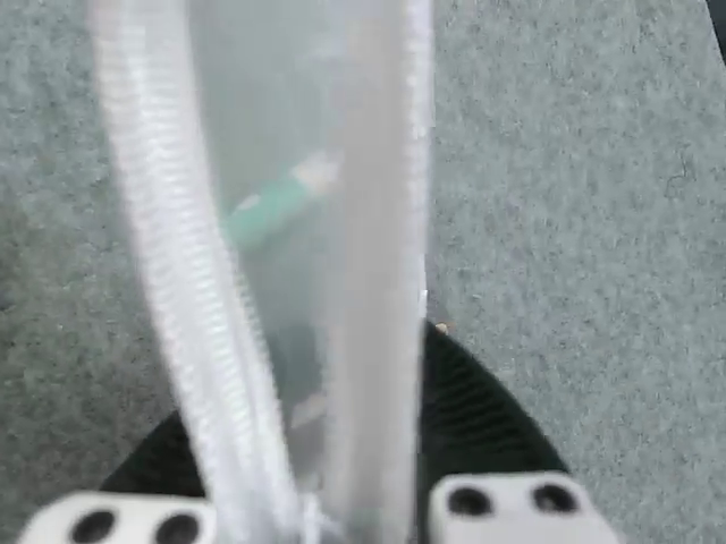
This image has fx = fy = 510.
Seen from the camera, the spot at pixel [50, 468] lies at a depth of 8 inches.
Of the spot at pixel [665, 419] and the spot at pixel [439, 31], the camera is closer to the spot at pixel [439, 31].
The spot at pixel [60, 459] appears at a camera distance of 8 inches.
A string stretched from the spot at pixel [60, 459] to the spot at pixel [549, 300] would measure 10 inches.
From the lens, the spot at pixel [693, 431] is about 14 inches away.
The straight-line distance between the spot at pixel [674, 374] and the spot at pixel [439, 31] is 10 inches.
